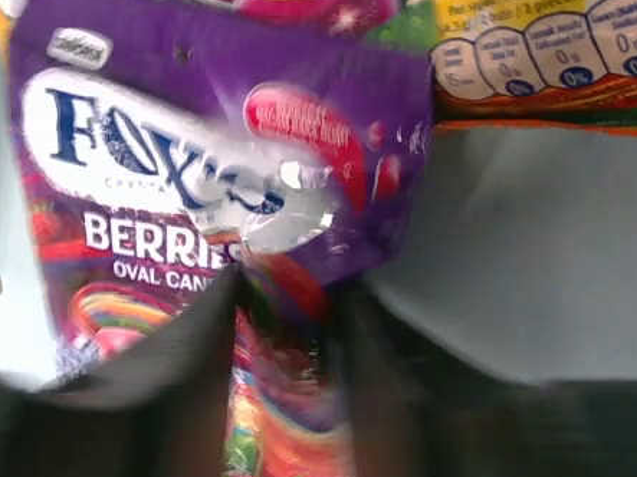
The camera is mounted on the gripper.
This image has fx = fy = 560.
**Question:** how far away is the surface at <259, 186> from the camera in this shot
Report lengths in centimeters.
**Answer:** 10.9 cm

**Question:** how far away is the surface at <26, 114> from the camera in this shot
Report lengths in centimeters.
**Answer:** 12.5 cm

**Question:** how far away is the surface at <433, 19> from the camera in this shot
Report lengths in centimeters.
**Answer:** 8.5 cm

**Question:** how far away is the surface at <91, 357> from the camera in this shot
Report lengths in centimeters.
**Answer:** 15.7 cm

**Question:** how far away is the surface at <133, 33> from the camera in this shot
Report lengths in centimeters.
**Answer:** 10.9 cm

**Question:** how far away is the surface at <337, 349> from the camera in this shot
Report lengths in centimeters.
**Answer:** 12.6 cm

